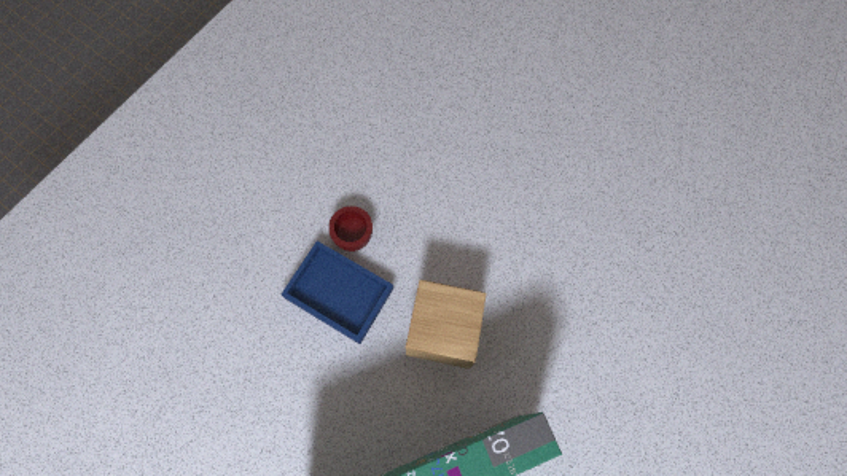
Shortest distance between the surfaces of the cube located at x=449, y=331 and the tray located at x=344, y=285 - 2 centimeters
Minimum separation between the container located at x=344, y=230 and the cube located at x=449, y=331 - 6 centimeters
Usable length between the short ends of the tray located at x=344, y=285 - 7 centimeters
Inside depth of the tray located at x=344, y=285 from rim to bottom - 1 centimeter
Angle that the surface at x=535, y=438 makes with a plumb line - 90 degrees
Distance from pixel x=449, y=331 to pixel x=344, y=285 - 11 centimeters
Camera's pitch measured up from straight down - 18 degrees
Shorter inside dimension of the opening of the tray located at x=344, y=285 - 5 centimeters
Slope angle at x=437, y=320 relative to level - 0 degrees
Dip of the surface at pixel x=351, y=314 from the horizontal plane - 0 degrees
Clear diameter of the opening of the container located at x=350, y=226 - 3 centimeters
